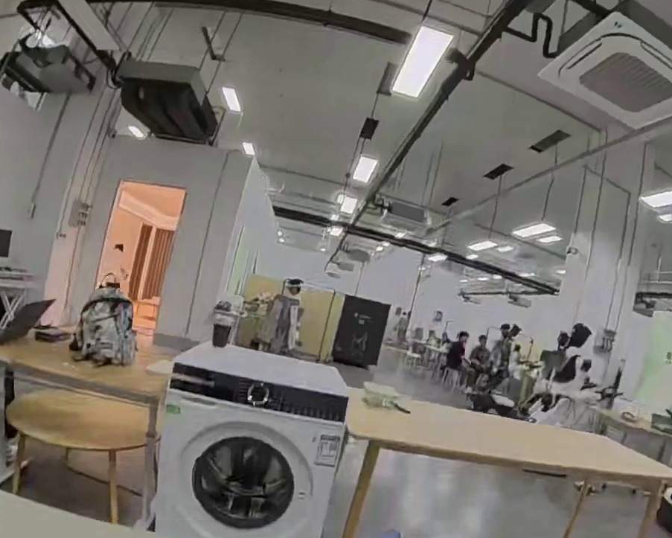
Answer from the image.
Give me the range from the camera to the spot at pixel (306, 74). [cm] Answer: Roughly 718.3 centimeters from the viewpoint.
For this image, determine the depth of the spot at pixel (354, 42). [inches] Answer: The depth is 238.8 inches.
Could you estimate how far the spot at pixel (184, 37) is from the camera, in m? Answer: 6.287 meters.
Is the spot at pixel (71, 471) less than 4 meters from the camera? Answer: Yes
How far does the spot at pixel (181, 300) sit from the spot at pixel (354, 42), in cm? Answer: It's about 463.6 centimeters.
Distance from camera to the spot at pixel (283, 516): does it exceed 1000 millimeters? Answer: Yes
